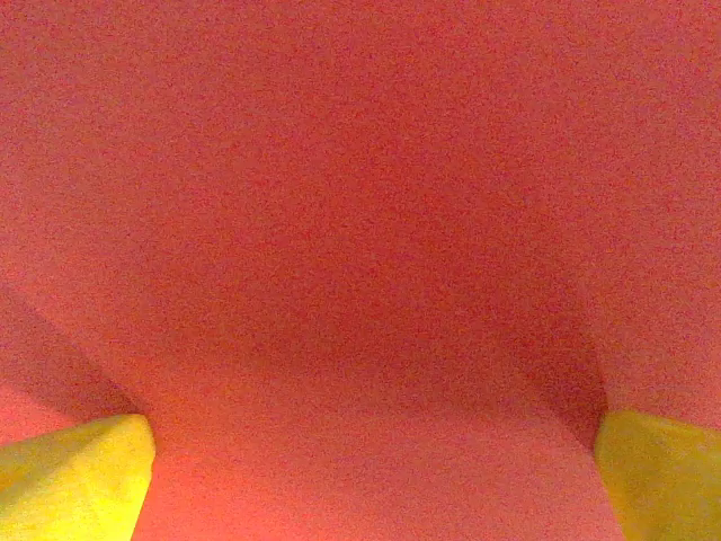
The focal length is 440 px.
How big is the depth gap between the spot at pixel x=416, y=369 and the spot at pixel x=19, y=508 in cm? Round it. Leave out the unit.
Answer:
3
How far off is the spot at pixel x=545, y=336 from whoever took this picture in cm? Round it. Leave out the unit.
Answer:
8
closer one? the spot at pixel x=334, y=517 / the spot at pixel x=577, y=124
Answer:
spot at pixel x=577, y=124
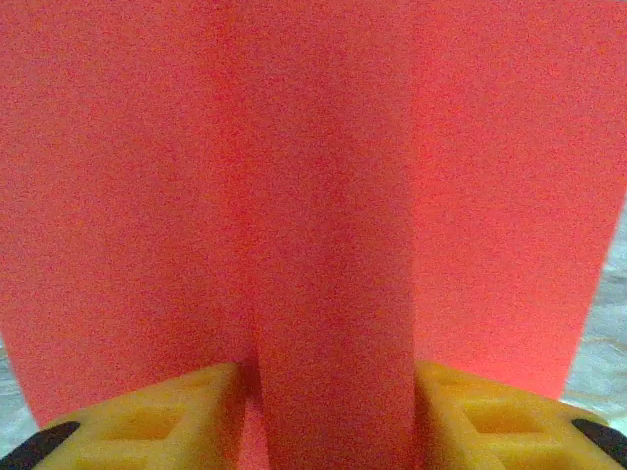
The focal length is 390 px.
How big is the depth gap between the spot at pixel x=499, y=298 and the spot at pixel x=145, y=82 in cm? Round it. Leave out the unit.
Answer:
2
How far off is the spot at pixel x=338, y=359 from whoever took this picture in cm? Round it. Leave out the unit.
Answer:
6
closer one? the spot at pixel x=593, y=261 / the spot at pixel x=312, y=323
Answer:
spot at pixel x=312, y=323
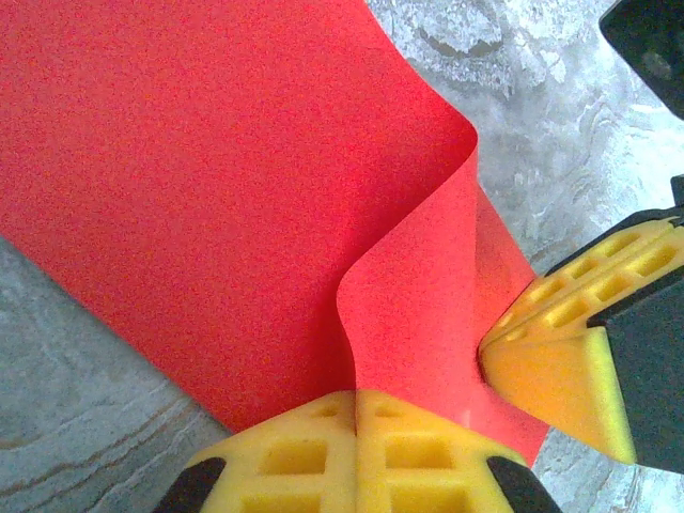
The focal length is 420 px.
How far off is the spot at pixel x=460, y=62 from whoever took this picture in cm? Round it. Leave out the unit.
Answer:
13
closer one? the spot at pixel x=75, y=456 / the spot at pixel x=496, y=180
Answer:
spot at pixel x=75, y=456
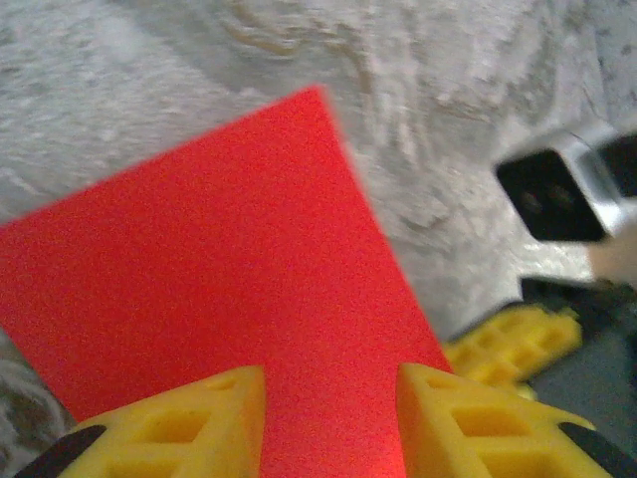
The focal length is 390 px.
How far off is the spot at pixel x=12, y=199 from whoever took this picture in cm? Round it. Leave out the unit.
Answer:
9
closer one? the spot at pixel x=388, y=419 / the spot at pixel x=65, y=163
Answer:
spot at pixel x=65, y=163
